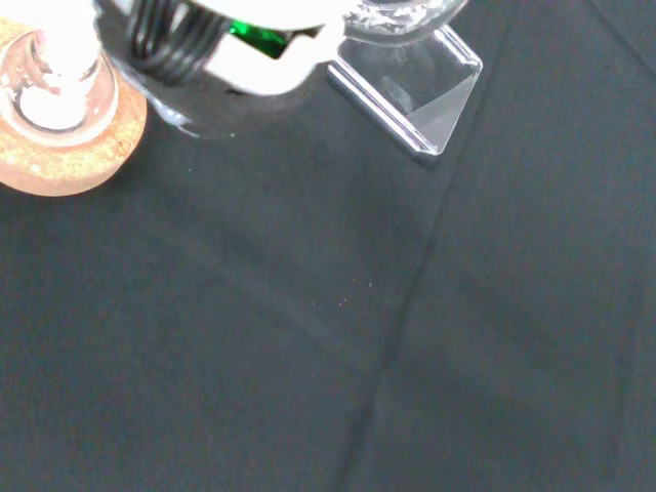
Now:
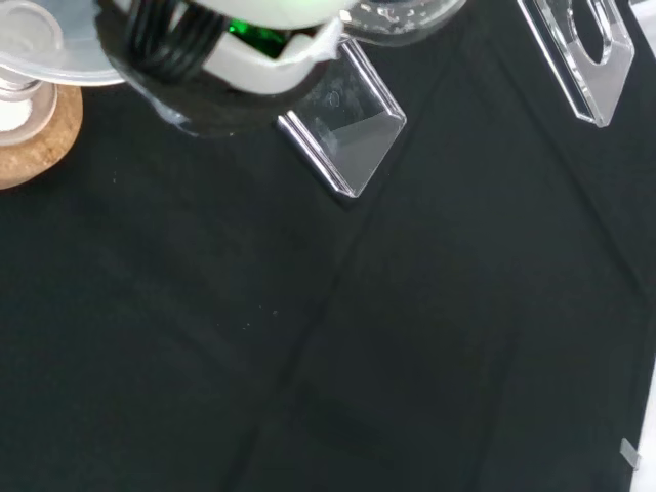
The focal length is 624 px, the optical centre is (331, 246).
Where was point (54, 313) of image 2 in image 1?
[149, 307]
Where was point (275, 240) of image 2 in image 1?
[359, 210]
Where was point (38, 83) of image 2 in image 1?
[95, 71]
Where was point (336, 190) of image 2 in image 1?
[417, 150]
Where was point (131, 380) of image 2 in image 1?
[234, 367]
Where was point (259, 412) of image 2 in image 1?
[369, 389]
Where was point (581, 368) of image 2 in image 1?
out of view
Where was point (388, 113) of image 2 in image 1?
[462, 61]
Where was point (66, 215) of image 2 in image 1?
[147, 210]
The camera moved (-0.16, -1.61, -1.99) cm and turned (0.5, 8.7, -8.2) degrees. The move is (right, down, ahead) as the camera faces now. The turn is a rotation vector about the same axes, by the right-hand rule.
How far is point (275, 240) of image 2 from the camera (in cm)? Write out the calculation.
In image 1: (359, 210)
Lens distortion: small
With the camera's turn undone = (359, 210) rotated by (-0.5, -8.7, 8.2) degrees = (269, 213)
Disparity in y = 213 - 240 = -27 px
Pixels from centre = 213 - 246 = -33 px
Depth = (focal length · move down - pixels from centre · move ahead) / disparity = (624 · (-1.61) - (-33) · (-1.99)) / (-27) = (-1004.64 - 65.67) / (-27) = -1070.31 / (-27) = 39.6 cm
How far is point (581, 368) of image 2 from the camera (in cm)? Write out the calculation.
In image 1: out of view, so can't triangulate
Depth ≈ 65.7 cm
